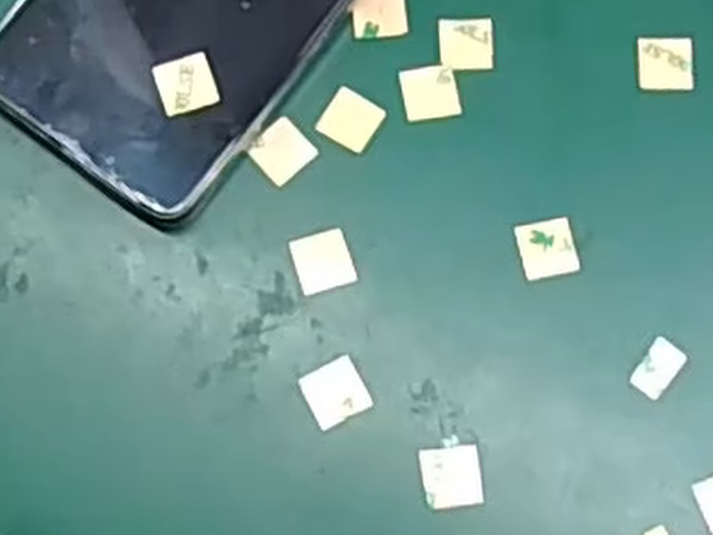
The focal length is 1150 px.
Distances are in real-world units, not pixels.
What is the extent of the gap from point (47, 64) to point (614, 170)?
0.539ft

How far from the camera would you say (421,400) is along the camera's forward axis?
31.7cm

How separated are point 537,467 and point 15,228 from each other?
0.159m

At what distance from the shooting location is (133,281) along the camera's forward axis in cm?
31.9

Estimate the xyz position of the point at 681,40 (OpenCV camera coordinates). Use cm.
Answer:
(9.5, -6.7, 33.8)

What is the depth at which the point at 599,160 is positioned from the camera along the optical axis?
0.332 metres

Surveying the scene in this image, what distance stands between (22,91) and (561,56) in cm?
15.6

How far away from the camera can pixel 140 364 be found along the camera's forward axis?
31.7 cm

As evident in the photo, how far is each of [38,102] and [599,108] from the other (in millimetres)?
161

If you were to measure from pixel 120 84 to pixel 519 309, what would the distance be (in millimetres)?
128

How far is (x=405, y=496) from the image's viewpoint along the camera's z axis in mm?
312

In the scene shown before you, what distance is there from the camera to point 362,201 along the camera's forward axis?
1.070 feet

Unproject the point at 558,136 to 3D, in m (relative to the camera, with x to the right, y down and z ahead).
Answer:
(0.058, -0.038, 0.333)

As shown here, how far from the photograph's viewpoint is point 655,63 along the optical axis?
13.30 inches

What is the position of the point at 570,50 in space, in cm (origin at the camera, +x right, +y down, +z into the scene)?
(6.3, -6.4, 33.7)

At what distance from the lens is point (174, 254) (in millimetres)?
321

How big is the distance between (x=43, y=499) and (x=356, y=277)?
0.343ft

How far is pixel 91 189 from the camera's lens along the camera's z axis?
32.4 centimetres
